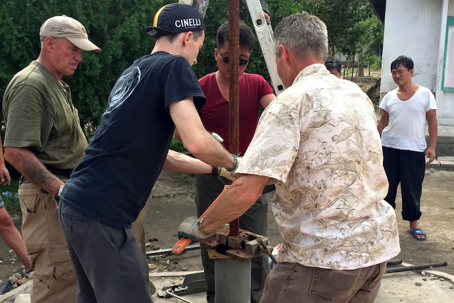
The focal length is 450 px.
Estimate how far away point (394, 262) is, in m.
4.172
